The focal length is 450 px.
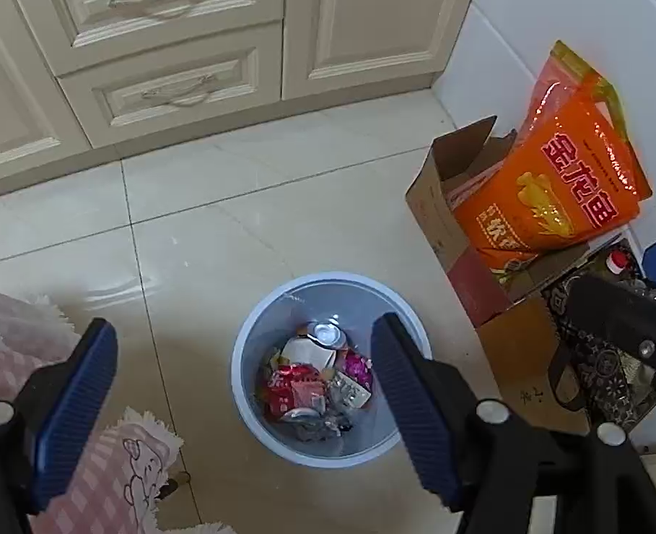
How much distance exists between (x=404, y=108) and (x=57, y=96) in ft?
2.568

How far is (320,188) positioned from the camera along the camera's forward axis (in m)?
0.926

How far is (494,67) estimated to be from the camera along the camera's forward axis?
81.2 cm

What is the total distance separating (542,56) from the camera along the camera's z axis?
67.8 centimetres

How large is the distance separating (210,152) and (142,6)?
404mm

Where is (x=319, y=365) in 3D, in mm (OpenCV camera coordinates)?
(-11, 164, 727)

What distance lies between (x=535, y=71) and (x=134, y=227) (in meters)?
0.849

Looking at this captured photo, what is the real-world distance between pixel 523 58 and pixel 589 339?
0.512 m

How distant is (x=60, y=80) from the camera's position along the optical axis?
0.597 metres

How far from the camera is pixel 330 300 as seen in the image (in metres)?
0.654

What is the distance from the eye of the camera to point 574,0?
1.797 feet

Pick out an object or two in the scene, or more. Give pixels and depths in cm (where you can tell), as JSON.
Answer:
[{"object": "cream tiled floor", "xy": [239, 196], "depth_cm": 89.3}, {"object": "open brown cardboard box", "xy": [445, 183]}, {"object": "orange printed bag", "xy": [556, 189], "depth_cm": 66.3}]

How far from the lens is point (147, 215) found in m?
0.850

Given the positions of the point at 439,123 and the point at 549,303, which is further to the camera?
the point at 439,123

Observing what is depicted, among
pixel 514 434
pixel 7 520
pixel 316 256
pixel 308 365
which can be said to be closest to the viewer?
pixel 7 520

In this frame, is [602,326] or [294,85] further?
[294,85]

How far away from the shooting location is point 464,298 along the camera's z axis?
0.852 meters

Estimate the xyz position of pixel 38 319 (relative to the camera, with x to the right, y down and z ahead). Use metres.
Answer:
(-0.248, 0.054, 0.328)
